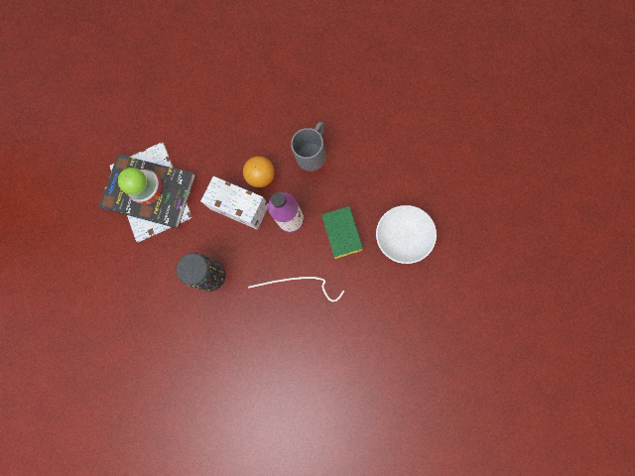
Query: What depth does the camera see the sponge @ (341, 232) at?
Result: around 1110 millimetres
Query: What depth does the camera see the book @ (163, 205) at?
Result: around 1166 millimetres
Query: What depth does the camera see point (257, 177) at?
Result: around 1121 millimetres
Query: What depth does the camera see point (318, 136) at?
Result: around 1116 millimetres
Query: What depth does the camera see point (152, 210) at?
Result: around 1166 millimetres
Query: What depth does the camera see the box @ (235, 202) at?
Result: around 1102 millimetres
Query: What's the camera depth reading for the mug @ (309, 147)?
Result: around 1188 millimetres
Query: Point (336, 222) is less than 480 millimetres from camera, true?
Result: nope
